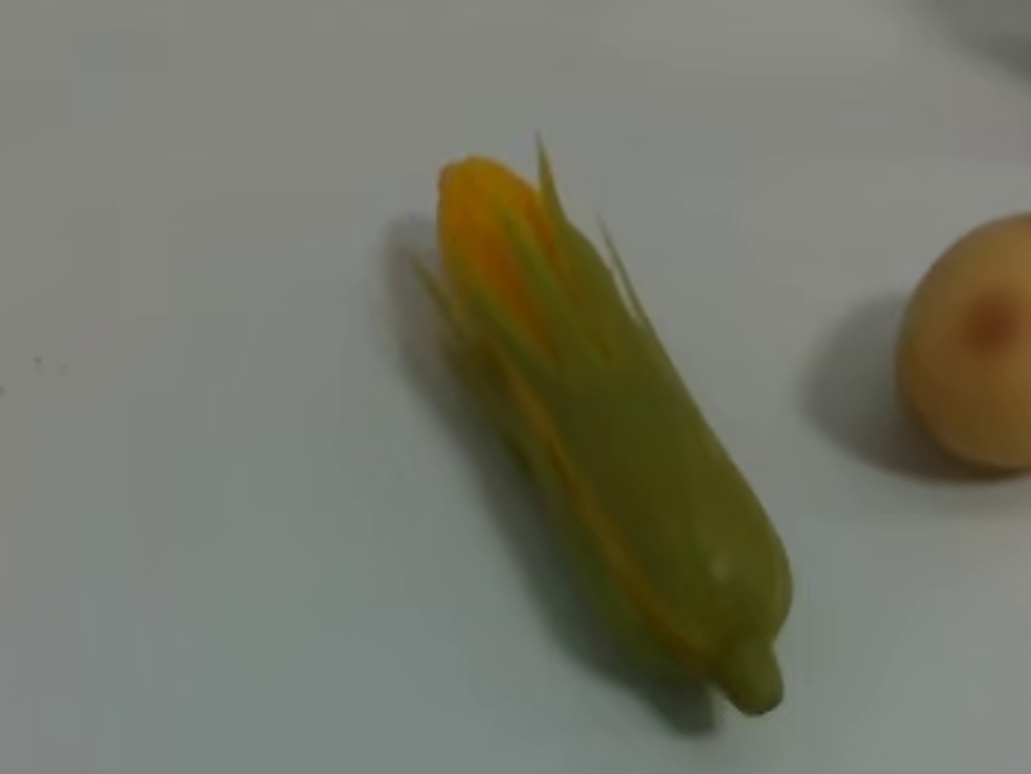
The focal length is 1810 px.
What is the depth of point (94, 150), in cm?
57.8
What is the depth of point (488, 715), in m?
0.43
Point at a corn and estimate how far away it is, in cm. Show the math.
Location: (614, 443)
Endpoints: (530, 484), (688, 392)
Size in the image = √((688 − 530)² + (484 − 392)²) = 183 px
Real size ≈ 4.7 cm
Depth = focal length × real size / size in the image = 1810 × 4.7 / 183 = 46.5 cm
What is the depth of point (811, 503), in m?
0.48
